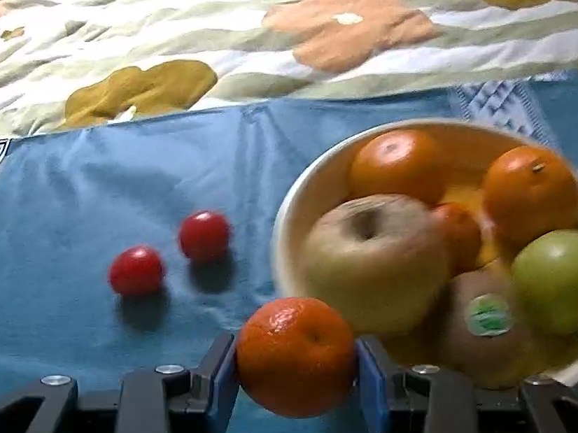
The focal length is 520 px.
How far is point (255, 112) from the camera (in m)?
0.413
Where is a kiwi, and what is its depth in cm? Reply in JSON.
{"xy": [485, 328], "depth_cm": 22.7}
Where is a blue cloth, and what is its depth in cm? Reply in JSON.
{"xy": [62, 212], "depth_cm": 36.5}
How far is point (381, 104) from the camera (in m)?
0.410
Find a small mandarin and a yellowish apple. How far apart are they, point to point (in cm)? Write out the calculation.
Small mandarin: pixel (297, 356), depth ~ 12.5 cm
Yellowish apple: pixel (371, 261), depth ~ 23.2 cm
Offset in the image plane ~ 3.7 cm
Depth offset = 23.2 - 12.5 = 10.7 cm
Distance = sqrt(offset in the image plane**2 + depth offset**2) = sqrt(3.7**2 + 10.7**2) = 11.3 cm
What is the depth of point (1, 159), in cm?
41.7
